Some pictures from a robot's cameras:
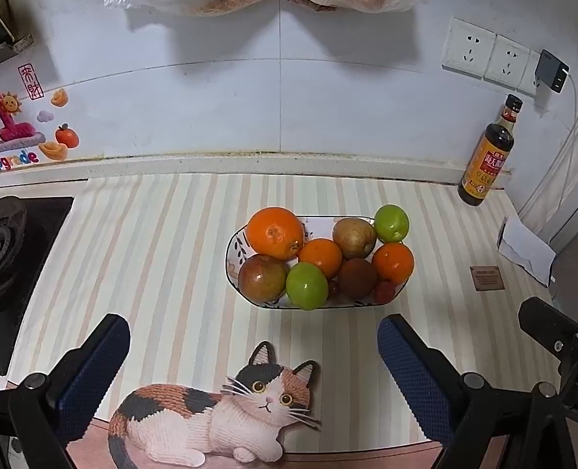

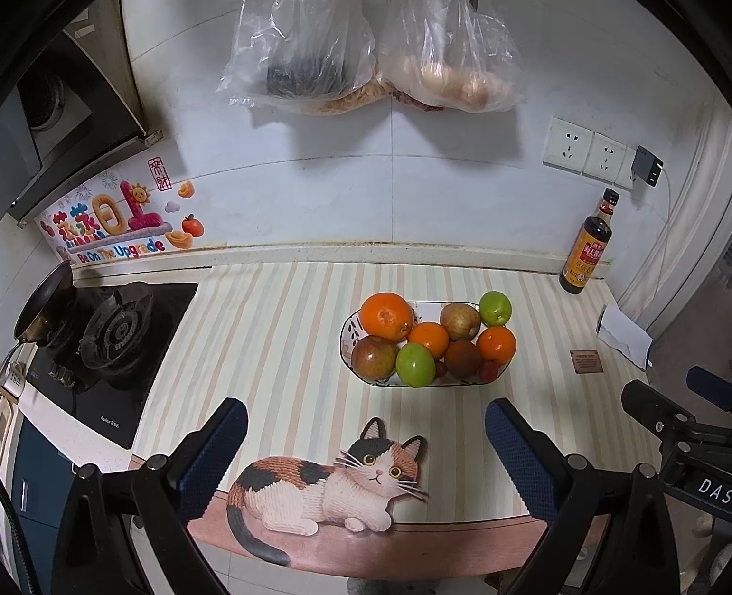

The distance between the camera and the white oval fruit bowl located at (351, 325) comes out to 47.1 cm.
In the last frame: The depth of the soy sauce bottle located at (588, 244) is 43.6 cm.
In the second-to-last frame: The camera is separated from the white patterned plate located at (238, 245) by 45.3 cm.
